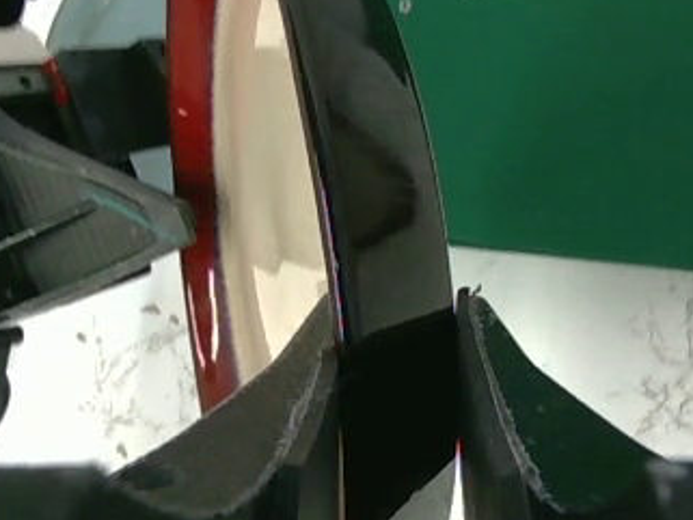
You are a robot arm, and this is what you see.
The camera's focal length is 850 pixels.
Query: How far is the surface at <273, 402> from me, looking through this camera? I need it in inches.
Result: 3.9 in
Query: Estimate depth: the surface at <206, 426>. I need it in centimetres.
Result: 9.3 cm
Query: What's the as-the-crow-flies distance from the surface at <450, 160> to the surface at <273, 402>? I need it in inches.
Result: 13.1 in
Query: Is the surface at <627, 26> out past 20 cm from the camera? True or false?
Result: true
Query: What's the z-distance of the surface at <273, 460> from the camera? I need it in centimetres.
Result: 8.2 cm
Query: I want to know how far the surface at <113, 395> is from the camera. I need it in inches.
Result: 22.8 in
